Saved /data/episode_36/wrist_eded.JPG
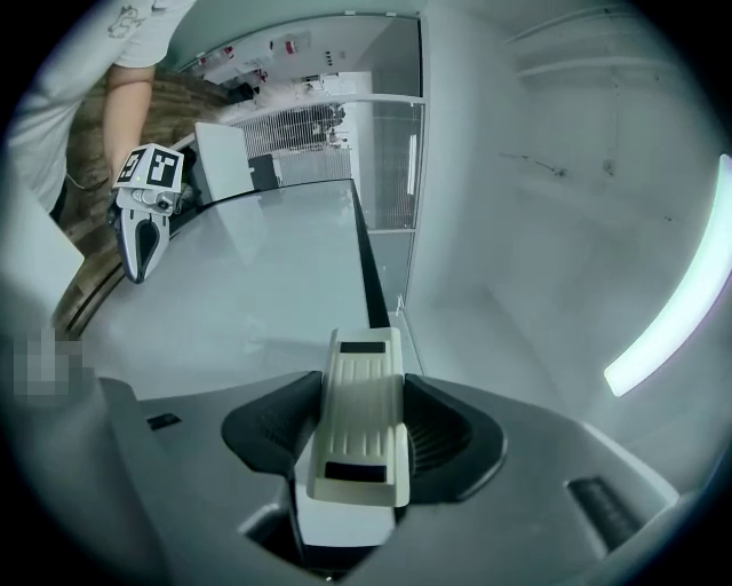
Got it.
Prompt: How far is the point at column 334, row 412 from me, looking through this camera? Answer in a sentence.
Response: I'd estimate 8.5 cm.

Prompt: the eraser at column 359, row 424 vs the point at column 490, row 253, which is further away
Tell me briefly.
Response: The point at column 490, row 253, by depth.

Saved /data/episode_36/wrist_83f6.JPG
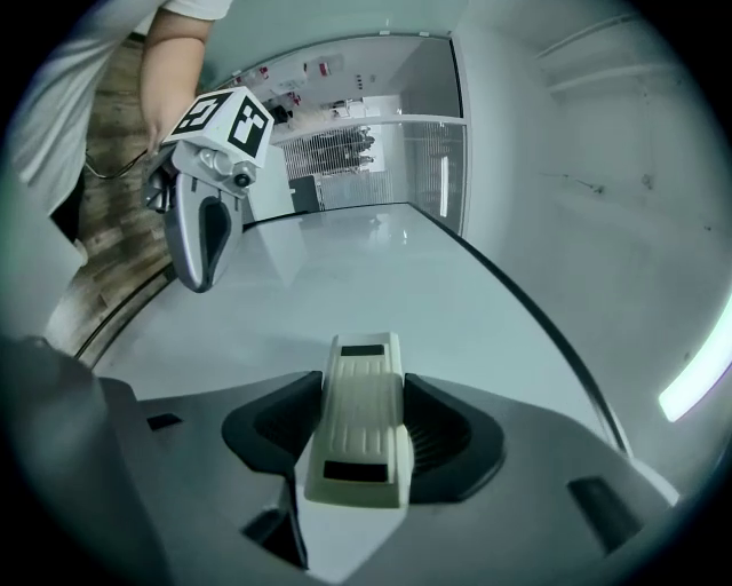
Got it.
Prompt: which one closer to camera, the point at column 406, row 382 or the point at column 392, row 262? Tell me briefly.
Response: The point at column 406, row 382.

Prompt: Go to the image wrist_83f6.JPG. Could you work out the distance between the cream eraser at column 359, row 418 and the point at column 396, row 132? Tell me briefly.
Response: Straight line: 179.5 cm.

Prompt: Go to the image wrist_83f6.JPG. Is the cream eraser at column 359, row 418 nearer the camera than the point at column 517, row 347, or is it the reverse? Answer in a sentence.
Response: It looks like the cream eraser at column 359, row 418 is nearer.

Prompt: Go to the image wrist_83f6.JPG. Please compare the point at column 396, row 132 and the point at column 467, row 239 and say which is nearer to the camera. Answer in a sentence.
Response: It's the point at column 396, row 132.

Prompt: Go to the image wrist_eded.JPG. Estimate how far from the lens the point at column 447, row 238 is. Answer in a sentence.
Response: I'd say 192.2 cm.

